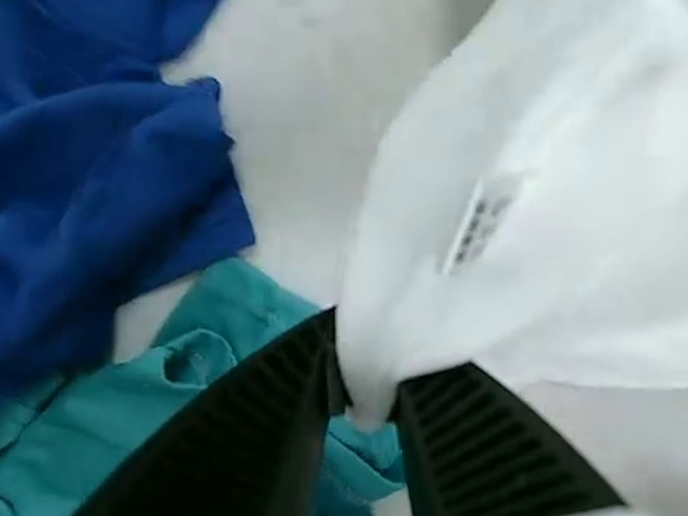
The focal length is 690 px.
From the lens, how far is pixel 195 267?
27.2cm

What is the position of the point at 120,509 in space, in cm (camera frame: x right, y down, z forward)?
(-2.6, 2.9, 8.5)

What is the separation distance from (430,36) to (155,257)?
13.4 cm

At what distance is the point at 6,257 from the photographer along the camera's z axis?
261mm

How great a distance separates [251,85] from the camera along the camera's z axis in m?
0.25

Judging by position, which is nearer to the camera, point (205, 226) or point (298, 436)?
point (298, 436)

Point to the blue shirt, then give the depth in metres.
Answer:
(51, 154), 0.249 metres

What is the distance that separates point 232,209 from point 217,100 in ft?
0.13

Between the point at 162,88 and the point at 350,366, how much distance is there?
0.15 m

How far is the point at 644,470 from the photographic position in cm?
23.3

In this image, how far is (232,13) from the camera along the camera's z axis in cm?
24.8

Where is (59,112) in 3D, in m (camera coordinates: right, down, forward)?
(-0.095, -0.049, 0.240)

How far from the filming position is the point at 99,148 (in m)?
0.24

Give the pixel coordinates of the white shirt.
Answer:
(602, 168)

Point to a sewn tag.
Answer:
(479,228)

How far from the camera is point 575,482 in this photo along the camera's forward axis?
3.37 inches

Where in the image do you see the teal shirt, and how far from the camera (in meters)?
(143,415), 0.272 meters

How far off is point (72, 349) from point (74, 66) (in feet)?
0.35

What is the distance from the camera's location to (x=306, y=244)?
0.851 ft

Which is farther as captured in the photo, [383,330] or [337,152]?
[337,152]

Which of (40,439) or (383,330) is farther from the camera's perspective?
(40,439)
